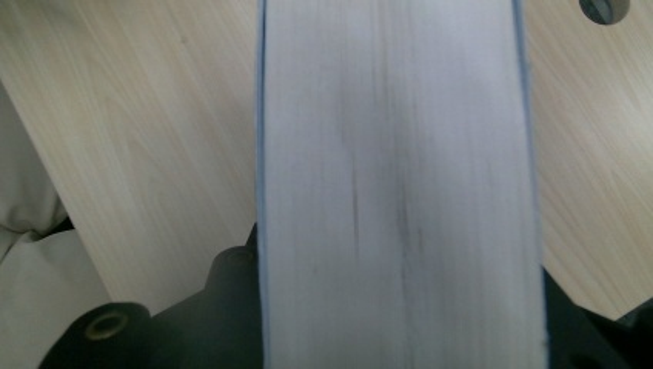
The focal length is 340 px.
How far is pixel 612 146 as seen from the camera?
30.2 centimetres

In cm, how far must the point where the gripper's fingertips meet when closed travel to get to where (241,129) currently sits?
20.0

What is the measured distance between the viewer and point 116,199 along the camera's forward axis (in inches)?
10.91

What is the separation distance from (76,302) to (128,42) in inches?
10.50

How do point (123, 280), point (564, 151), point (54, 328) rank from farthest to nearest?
point (54, 328) → point (564, 151) → point (123, 280)

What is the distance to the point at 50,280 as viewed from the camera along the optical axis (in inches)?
13.63

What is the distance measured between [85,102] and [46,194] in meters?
0.176

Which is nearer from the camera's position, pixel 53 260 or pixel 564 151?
pixel 564 151

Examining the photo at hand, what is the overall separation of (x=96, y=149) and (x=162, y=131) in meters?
0.057

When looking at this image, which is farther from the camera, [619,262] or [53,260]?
[53,260]

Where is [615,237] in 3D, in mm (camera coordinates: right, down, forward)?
(256, 48, 295)

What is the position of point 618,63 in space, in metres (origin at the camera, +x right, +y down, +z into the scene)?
(0.272, -0.112, 0.309)

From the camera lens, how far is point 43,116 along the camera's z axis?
0.280m

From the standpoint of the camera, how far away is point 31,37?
28.5cm

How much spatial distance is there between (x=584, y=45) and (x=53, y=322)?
0.585m

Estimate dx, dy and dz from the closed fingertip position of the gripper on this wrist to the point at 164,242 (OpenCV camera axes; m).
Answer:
(-0.143, 0.042, 0.164)

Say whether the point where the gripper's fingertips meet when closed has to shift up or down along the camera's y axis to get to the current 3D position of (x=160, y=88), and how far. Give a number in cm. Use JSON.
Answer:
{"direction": "up", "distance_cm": 8.9}

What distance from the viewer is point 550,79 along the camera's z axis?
0.304m

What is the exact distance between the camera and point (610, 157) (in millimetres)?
301

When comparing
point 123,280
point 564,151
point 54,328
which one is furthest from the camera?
point 54,328

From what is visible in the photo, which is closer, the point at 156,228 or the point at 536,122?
the point at 156,228

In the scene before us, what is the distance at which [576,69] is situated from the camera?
0.306m

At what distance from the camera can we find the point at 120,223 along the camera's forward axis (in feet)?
0.905

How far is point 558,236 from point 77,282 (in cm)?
47.2

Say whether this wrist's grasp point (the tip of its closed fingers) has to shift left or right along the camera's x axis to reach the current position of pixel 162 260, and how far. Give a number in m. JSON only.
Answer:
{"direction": "left", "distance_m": 0.144}

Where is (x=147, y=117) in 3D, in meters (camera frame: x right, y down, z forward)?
(-0.153, -0.057, 0.284)

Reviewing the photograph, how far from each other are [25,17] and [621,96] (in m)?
0.534
